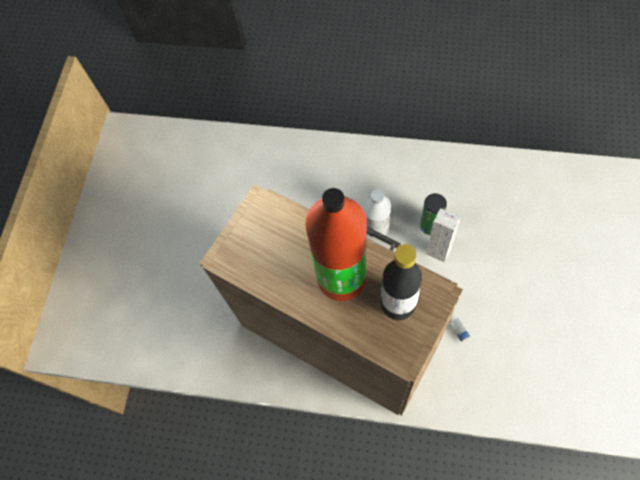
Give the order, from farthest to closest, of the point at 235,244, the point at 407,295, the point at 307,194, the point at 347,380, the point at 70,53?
1. the point at 70,53
2. the point at 307,194
3. the point at 347,380
4. the point at 235,244
5. the point at 407,295

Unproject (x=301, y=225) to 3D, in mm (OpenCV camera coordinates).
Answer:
(-34, -27, 1166)

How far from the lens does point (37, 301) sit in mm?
1538

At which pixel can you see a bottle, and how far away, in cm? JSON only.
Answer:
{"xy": [378, 212], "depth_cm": 146.2}

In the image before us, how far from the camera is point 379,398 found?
134.6cm

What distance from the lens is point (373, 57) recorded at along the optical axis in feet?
8.647

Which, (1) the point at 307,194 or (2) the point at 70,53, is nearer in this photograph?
(1) the point at 307,194

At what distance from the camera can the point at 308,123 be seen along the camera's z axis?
2.530 meters

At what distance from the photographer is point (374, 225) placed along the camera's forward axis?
1.514 metres

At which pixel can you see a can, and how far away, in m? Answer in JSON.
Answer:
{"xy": [431, 211], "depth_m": 1.455}

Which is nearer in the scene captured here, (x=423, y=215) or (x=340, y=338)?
(x=340, y=338)

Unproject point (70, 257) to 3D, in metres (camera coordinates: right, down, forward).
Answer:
(-0.637, 0.045, 1.619)

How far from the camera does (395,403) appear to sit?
129.2 cm

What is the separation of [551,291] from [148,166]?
107.9 cm

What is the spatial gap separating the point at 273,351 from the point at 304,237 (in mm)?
432

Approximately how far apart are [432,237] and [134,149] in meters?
0.850

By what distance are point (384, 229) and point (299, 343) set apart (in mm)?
400

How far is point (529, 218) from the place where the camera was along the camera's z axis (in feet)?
5.166

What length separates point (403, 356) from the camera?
1059mm
